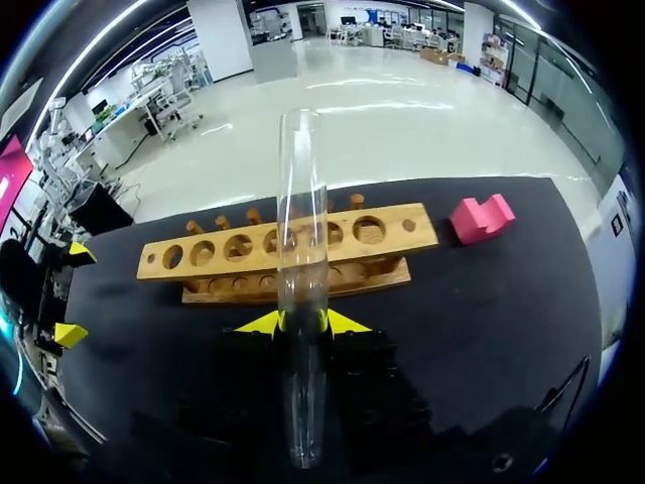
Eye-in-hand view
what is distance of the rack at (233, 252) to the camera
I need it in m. 0.15
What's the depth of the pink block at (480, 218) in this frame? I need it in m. 0.18
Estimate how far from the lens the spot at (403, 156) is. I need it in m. 1.50
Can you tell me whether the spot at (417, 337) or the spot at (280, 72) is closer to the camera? spot at (417, 337)
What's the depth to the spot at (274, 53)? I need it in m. 2.40
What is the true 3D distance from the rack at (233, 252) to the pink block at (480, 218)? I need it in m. 0.25
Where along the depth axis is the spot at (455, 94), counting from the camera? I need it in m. 2.21
